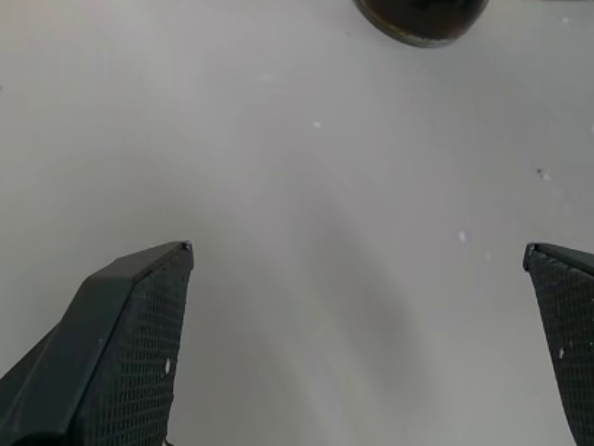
(1) Now find how far the point at (580, 299) is from the point at (166, 283). (Unit: cm) Leave out the unit.
Solution: 6.2
(2) From the camera's point of view, is the point at (318, 419) more than 10 centimeters away?
Solution: Yes
(3) The point at (268, 276) and the point at (580, 299): which of them is farther from the lens?
Solution: point at (268, 276)
(4) Next: depth of the point at (267, 236) minus depth of the point at (166, 283). (Unit: cm) Leave out the unit.
Solution: 7.3
